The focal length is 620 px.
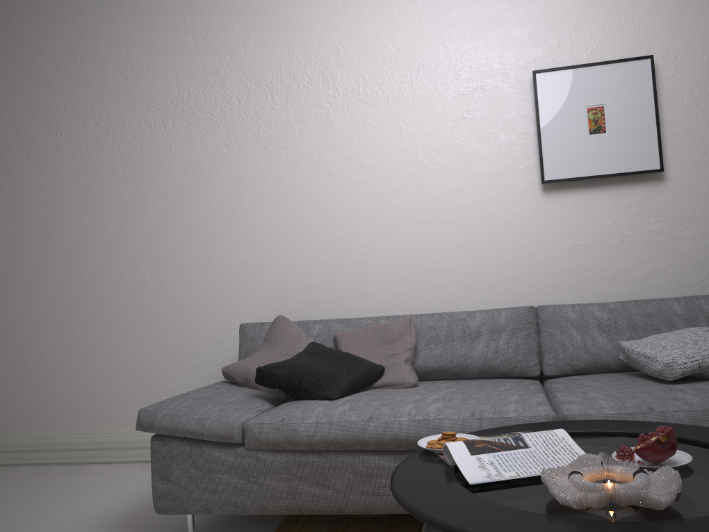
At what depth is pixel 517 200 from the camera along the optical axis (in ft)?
10.3

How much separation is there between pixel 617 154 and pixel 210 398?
7.26 feet

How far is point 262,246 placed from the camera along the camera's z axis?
345 centimetres

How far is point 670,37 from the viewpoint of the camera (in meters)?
3.00

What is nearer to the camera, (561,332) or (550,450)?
(550,450)

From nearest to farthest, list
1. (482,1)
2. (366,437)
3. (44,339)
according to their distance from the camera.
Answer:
(366,437)
(482,1)
(44,339)

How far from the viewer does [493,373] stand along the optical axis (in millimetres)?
2770

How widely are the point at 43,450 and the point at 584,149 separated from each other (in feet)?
11.4

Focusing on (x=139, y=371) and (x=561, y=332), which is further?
(x=139, y=371)

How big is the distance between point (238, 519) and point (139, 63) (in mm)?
2604

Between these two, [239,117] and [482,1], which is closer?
[482,1]

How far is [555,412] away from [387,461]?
636 mm

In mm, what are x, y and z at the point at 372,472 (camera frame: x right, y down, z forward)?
(64, 707, 2107)

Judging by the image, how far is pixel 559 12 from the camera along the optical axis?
312 cm

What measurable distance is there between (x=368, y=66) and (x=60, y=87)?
1.89m

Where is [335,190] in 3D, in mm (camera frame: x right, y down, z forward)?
(-104, -413, 3364)

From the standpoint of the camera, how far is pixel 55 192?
148 inches

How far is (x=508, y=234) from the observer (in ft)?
10.3

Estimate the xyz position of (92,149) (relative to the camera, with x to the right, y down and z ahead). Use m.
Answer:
(-1.55, -0.69, 3.71)

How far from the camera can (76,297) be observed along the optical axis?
3705mm

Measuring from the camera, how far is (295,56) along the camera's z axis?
3437mm

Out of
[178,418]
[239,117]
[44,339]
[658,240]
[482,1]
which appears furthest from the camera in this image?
[44,339]

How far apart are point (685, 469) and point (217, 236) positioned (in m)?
2.73
